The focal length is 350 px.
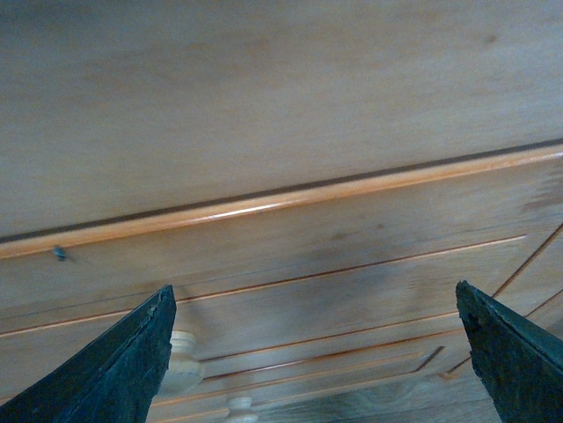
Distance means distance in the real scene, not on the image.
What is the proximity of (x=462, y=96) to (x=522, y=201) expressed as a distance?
4.6cm

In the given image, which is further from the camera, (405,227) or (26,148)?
(405,227)

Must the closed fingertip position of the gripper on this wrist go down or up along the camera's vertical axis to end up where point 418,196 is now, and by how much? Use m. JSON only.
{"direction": "up", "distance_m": 0.027}

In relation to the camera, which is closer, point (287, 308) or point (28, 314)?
point (28, 314)

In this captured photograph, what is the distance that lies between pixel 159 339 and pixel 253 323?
51 millimetres

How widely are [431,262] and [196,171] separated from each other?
0.084 m

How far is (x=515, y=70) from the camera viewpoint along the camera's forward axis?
62 millimetres

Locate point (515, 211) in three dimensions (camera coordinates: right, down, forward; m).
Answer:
(0.066, -0.001, 0.098)

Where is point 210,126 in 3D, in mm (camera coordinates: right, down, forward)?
(-13, -16, 63)

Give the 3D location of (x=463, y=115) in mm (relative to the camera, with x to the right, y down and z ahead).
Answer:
(36, -20, 69)

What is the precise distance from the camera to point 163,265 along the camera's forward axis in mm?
92

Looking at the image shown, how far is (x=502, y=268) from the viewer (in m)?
0.131

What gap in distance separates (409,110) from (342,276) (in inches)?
2.38

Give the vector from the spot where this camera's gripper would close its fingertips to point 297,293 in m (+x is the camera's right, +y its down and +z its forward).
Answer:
(-0.003, 0.004, 0.017)

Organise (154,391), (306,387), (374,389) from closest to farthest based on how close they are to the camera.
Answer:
1. (154,391)
2. (306,387)
3. (374,389)

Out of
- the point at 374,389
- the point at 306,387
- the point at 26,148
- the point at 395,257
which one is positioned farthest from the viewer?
the point at 374,389

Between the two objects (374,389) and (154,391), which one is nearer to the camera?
(154,391)

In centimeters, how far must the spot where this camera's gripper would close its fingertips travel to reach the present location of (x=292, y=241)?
2.0

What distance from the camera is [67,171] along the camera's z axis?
0.065 metres

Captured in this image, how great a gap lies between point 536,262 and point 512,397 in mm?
74

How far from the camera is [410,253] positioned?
10.8 cm

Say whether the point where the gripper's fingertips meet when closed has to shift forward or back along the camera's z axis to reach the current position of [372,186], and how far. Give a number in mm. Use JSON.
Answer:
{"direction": "back", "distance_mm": 21}

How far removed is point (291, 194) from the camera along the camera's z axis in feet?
0.256

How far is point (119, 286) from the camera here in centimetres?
9.7

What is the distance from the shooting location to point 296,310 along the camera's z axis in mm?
129

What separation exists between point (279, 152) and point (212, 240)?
2.9cm

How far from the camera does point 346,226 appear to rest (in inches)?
3.49
